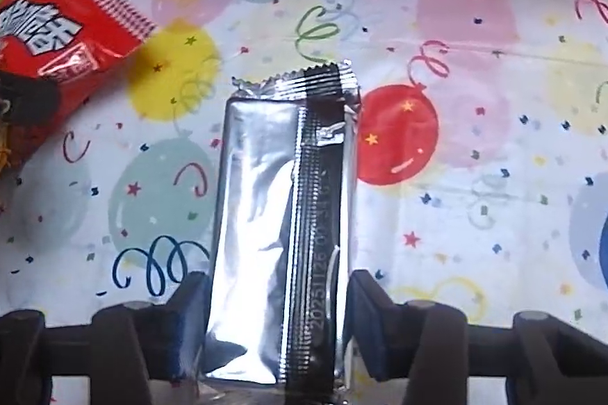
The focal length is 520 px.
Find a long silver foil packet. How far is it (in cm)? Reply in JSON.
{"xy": [274, 351], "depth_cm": 13.1}
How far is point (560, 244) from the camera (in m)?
0.16
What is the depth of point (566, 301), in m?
0.15
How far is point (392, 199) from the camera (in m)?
0.18
